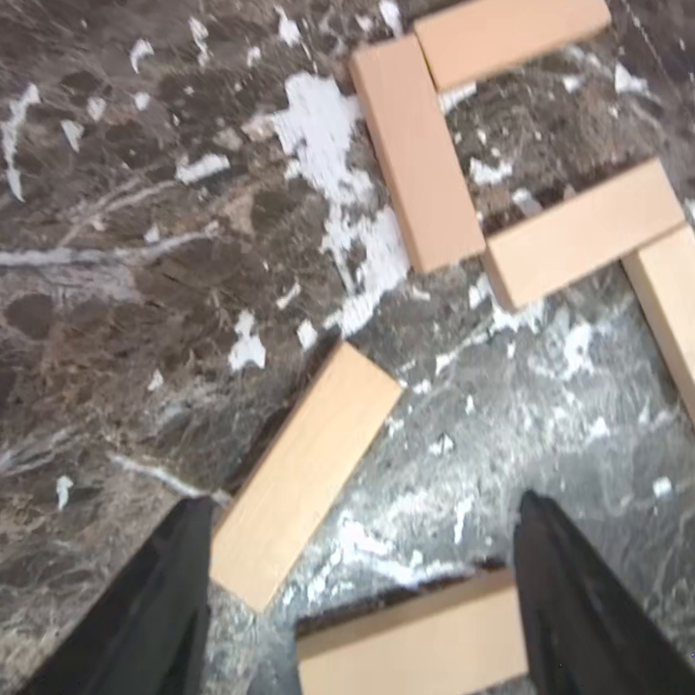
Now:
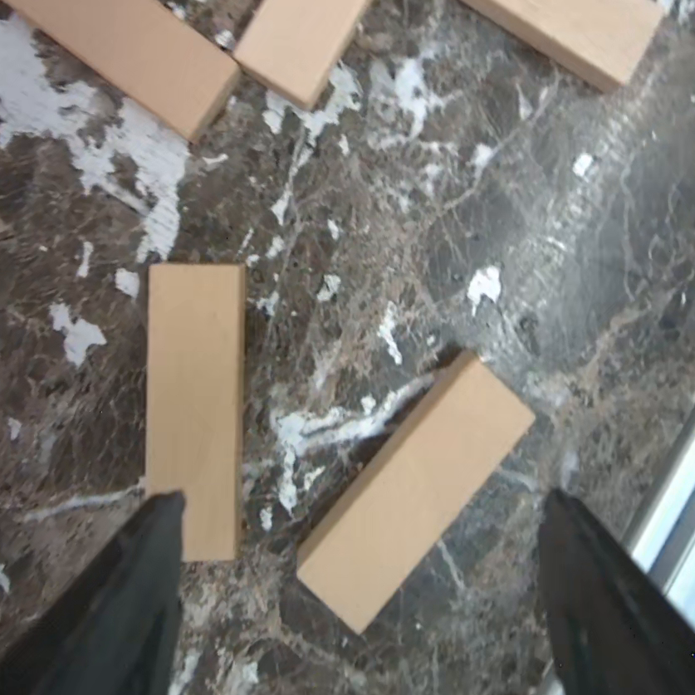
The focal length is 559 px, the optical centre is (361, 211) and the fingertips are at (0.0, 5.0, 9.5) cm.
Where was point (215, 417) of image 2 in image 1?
[318, 489]
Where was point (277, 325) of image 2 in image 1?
[389, 447]
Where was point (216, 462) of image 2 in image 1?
[299, 527]
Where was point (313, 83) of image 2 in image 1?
[526, 299]
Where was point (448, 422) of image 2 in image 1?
[474, 623]
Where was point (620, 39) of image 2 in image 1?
out of view
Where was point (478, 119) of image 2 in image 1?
[610, 400]
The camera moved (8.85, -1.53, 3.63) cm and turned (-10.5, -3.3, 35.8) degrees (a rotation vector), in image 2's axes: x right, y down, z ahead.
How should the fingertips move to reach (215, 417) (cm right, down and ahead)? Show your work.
Same point in image 1: (318, 489)
Lens distortion: small
Corrected for the turn = (318, 489) rotated by (10.5, 3.3, -35.8) degrees = (480, 343)
Shift in x = 480 - 215 = 265 px
Pixels from centre = 480 - 361 = 119 px
Depth = (focal length * move right - pixels from centre * move ahead) / shift = (559 * 8.85 - 119 * 3.63) / 265 = (4947.15 - 431.97) / 265 = 4515.18 / 265 = 17.0 cm
Right of the camera: about -4.5 cm
Down from the camera: about 5.9 cm
Offset = (right, down, depth) - fingertips = (-4.5, 5.9, 17.0) - (0.0, 5.0, 9.5) = (-4.5, 0.9, 7.5) cm
Is that point where the fingertips would close? no
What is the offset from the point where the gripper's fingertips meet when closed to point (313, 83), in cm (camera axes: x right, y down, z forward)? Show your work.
Same point in image 1: (526, 299)
Lens distortion: small
Corrected for the turn = (526, 299) rotated by (10.5, 3.3, -35.8) degrees = (550, 77)
Shift in x = 550 - 313 = 237 px
Pixels from centre = 550 - 361 = 189 px
Depth = (focal length * move right - pixels from centre * move ahead) / shift = (559 * 8.85 - 189 * 3.63) / 237 = (4947.15 - 686.07) / 237 = 4261.08 / 237 = 18.0 cm
Right of the camera: about -1.5 cm
Down from the camera: about -3.9 cm
Offset = (right, down, depth) - fingertips = (-1.5, -3.9, 18.0) - (0.0, 5.0, 9.5) = (-1.5, -8.9, 8.5) cm
Is that point where the fingertips would close? no
